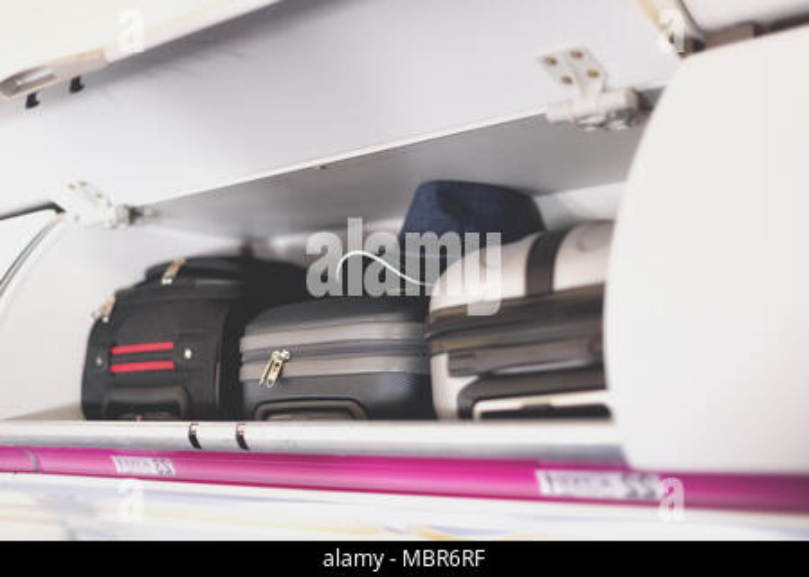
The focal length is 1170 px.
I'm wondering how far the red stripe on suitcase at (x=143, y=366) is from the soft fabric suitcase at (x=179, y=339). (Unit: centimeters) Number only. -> 9.9
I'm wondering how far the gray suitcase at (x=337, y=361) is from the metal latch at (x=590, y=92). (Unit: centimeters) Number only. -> 60.6
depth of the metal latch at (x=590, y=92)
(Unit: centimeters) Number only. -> 178.2
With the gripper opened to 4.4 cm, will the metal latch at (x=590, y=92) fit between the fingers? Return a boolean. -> False
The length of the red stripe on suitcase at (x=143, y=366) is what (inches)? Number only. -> 4.8
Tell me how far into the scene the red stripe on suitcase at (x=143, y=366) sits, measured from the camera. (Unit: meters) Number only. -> 2.238
